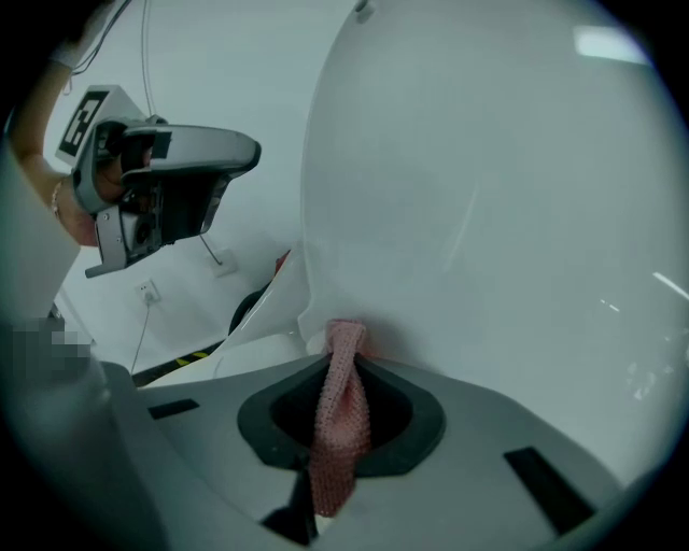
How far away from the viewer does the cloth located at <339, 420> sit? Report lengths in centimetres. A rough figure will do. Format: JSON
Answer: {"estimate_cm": 7}
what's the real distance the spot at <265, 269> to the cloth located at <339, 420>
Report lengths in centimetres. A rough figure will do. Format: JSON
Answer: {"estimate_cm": 64}
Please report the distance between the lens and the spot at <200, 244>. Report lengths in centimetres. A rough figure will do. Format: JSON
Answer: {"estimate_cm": 47}
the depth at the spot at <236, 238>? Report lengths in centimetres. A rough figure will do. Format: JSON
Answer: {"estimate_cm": 53}
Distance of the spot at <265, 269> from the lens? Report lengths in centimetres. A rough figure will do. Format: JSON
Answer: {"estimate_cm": 62}
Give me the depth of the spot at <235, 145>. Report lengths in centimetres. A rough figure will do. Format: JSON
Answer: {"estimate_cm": 8}
